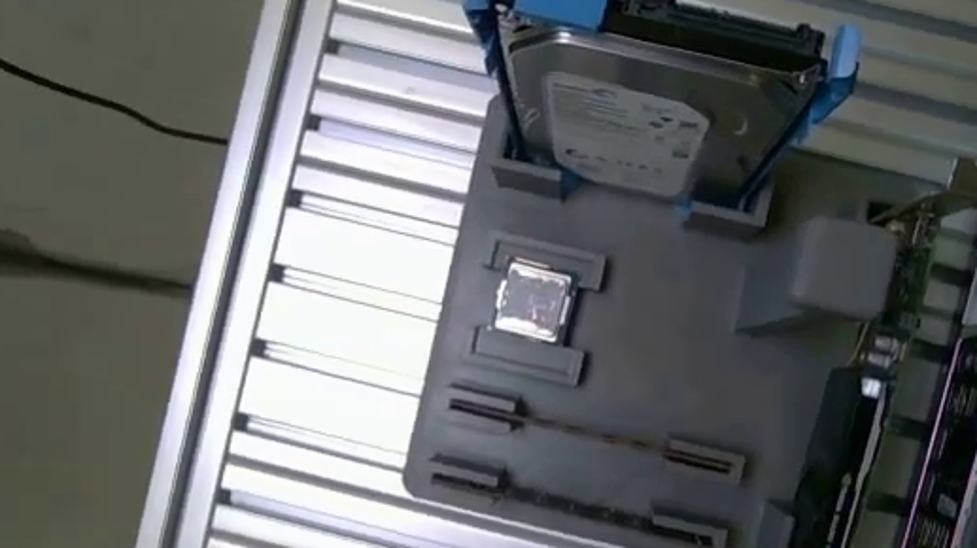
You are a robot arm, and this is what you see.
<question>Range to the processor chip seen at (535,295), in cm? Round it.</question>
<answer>roughly 36cm</answer>
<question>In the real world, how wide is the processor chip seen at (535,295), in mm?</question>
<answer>roughly 36mm</answer>
